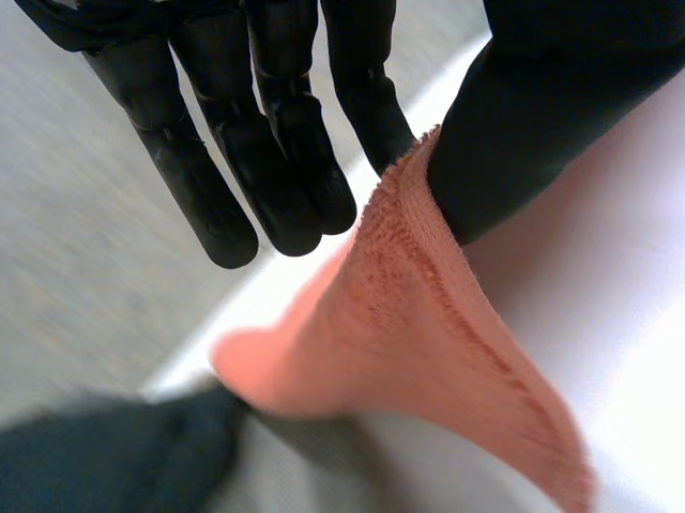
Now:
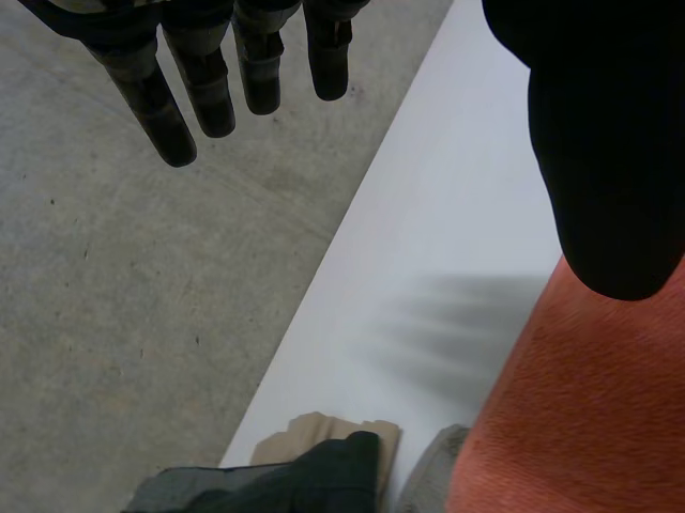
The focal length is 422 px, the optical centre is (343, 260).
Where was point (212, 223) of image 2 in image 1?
[175, 211]
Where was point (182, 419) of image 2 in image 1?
[100, 367]
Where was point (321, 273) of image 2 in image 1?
[254, 276]
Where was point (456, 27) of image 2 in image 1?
[415, 114]
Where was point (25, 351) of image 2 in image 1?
out of view
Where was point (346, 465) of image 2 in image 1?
[222, 394]
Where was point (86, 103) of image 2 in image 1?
[99, 87]
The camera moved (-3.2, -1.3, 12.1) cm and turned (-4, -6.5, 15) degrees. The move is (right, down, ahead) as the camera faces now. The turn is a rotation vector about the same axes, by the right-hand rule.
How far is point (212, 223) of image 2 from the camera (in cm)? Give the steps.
In image 1: (175, 211)
Lens distortion: small
Without the rotation = (175, 211) rotated by (4, 6.5, -15) degrees = (216, 221)
Shift in x = 216 − 212 = 4 px, too small to triangulate
Estimated depth ≈ 54.1 cm
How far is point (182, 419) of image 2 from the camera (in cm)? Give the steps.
In image 1: (100, 367)
Lens distortion: small
Without the rotation = (100, 367) rotated by (4, 6.5, -15) degrees = (192, 381)
Shift in y = 381 − 419 = -38 px
Pixels from centre = 381 − 260 = 121 px
Depth = (focal length × move down − pixels from centre × move ahead) ÷ shift = (422 × (-1.3) − 121 × 12.1) ÷ (-38) = (-548.6 − 1464.1) ÷ (-38) = -2012.7 ÷ (-38) = 53.0 cm
